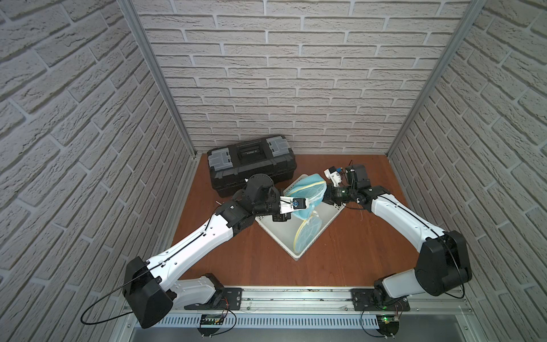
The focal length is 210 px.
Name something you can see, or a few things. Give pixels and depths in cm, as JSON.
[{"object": "black plastic toolbox", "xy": [230, 168], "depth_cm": 93.0}]
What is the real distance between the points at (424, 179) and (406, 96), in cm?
40.3
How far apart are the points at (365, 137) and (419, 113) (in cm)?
27.7
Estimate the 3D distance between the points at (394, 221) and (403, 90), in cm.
71.6
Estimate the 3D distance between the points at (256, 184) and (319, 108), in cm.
67.0
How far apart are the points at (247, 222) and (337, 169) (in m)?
0.435
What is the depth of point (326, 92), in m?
0.974
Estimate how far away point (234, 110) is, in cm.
105.1
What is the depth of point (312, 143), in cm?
123.1
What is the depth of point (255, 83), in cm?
93.9
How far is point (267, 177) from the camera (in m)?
0.554
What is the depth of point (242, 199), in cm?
56.5
